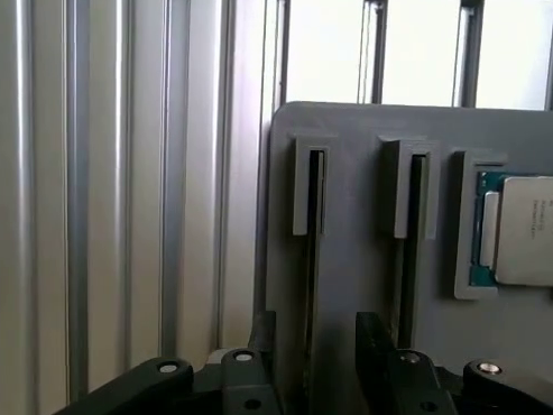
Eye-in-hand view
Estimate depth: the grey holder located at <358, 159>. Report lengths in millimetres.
176
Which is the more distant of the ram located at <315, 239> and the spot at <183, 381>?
ram located at <315, 239>
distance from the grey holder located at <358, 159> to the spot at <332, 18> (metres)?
0.059
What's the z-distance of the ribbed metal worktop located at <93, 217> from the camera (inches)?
7.3
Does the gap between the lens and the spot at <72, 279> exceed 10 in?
nope
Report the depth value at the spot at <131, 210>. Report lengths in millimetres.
187
